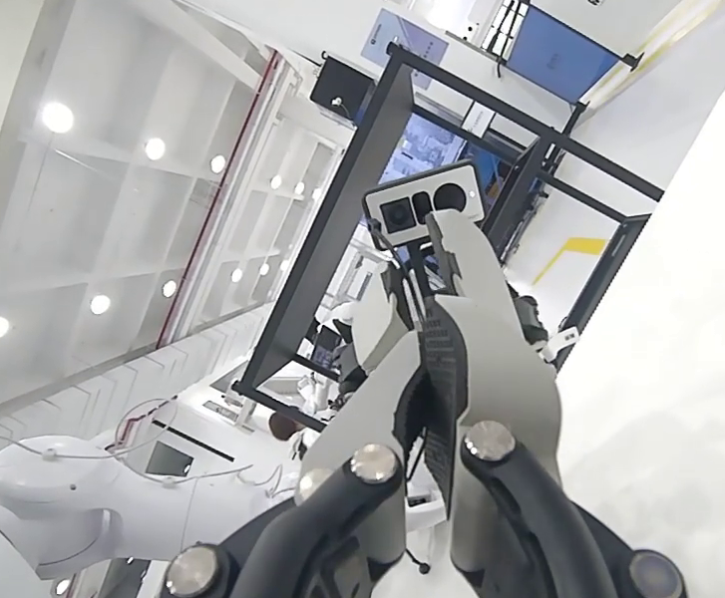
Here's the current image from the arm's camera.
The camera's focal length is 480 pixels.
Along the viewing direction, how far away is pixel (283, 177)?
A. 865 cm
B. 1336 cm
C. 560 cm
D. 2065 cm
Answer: C. 560 cm
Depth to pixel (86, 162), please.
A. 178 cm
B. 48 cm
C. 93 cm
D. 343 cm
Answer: D. 343 cm
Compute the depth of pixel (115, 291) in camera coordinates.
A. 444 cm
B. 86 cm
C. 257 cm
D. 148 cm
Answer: A. 444 cm
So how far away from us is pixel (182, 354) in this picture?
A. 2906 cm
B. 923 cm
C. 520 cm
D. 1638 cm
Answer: C. 520 cm
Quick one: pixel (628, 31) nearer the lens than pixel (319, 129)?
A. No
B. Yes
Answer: B. Yes
